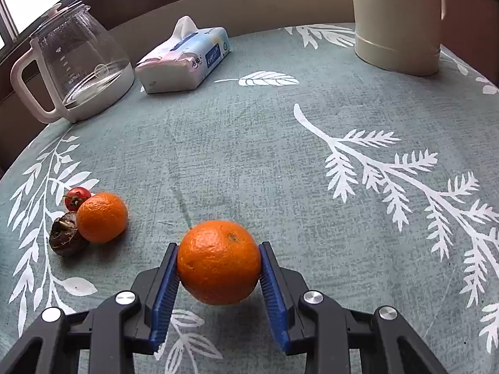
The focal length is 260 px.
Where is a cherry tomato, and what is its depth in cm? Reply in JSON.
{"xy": [75, 197], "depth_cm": 19.7}
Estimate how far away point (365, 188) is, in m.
0.143
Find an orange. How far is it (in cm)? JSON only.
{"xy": [218, 254], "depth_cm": 9.8}
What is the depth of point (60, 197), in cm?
23.9
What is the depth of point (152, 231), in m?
0.176
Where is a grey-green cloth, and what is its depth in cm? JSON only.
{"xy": [404, 192], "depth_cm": 13.1}
